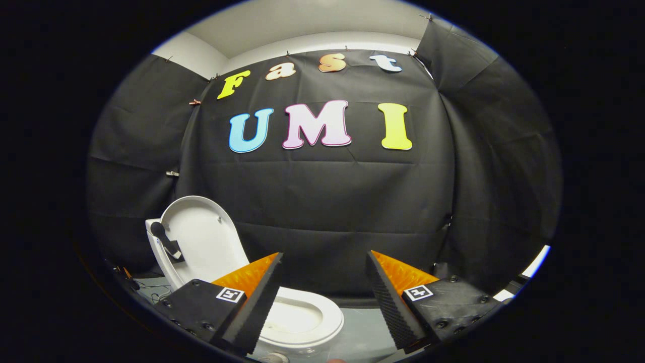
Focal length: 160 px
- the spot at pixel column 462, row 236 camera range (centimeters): 60
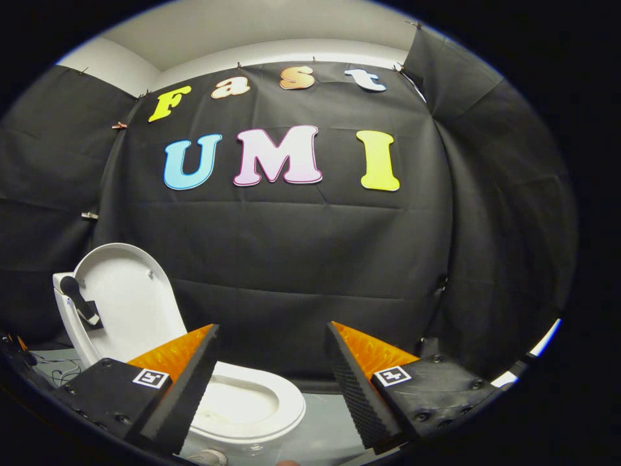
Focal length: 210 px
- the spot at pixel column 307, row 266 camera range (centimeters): 77
